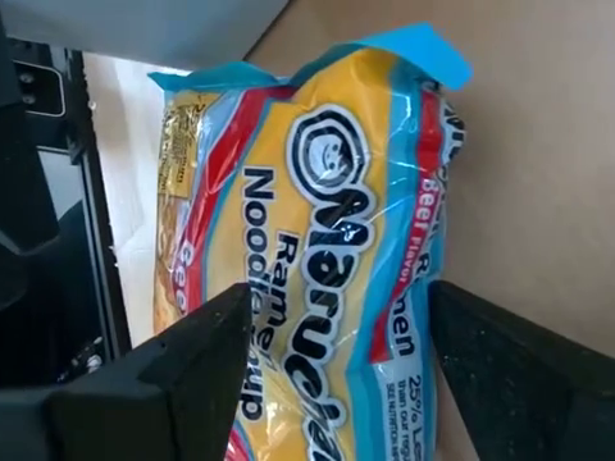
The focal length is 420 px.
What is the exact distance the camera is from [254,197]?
102 mm

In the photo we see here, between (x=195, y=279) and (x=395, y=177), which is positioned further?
(x=195, y=279)

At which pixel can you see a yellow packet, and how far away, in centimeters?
(336,218), 8.9 centimeters

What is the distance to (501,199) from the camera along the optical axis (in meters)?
0.092

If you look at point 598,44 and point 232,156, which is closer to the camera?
point 598,44

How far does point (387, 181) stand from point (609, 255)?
1.74 inches

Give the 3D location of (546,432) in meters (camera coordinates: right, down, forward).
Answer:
(0.039, 0.032, 0.066)

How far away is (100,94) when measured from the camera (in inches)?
10.13

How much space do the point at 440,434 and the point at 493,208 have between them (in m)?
0.059

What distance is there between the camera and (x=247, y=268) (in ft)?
0.342

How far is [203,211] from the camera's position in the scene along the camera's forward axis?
0.376 ft

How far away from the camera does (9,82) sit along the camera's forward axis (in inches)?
3.92

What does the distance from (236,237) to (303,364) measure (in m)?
0.035

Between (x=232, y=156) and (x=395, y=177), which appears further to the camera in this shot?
(x=232, y=156)

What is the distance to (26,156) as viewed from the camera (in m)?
0.100

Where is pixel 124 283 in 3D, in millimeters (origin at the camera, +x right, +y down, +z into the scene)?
(-101, 29, 230)

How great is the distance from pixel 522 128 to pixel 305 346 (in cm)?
6.7

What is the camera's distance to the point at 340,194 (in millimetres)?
88
